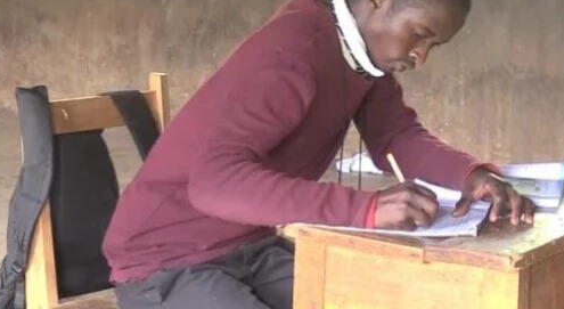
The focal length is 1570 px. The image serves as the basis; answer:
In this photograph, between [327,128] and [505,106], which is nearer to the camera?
[327,128]

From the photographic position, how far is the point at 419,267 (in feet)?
7.67

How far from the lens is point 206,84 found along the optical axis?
2720 millimetres

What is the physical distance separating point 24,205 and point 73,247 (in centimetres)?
16

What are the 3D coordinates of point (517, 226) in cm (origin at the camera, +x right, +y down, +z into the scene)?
(38, 11, 249)

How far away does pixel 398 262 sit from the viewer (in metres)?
2.35

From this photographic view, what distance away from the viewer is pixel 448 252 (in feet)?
7.54

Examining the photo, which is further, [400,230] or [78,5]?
[78,5]

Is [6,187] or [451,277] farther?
[6,187]

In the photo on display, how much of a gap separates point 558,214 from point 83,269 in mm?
954

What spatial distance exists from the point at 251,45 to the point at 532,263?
66cm

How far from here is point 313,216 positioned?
8.18 feet

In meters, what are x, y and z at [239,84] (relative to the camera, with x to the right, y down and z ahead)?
(-0.07, -0.12, 2.63)

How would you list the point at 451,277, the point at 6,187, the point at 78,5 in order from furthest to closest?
the point at 78,5
the point at 6,187
the point at 451,277

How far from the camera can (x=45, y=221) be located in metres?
2.90

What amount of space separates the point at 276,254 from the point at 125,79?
4.82 metres

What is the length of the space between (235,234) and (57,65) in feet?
16.8

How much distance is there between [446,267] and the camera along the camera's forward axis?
2.32m

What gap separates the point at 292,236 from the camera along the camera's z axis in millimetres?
2456

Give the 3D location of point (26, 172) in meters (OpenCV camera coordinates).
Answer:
(-0.47, 0.03, 2.90)

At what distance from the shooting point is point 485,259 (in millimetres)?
2275

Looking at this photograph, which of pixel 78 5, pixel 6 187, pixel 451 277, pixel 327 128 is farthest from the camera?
pixel 78 5

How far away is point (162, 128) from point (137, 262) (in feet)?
1.39
